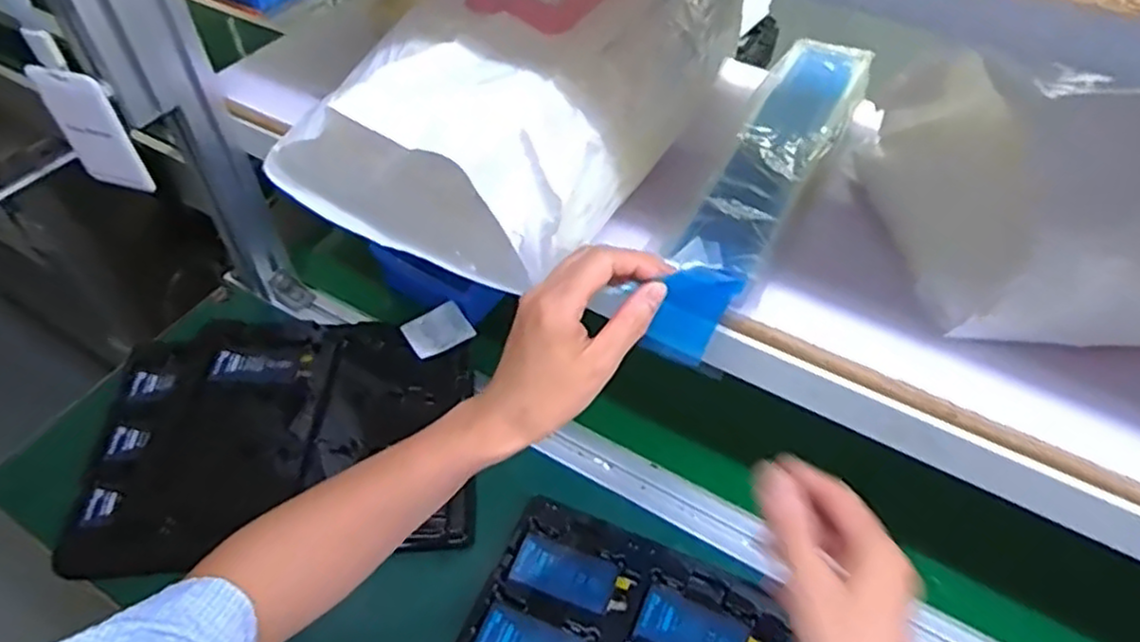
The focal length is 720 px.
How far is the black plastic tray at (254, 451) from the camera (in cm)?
66.4
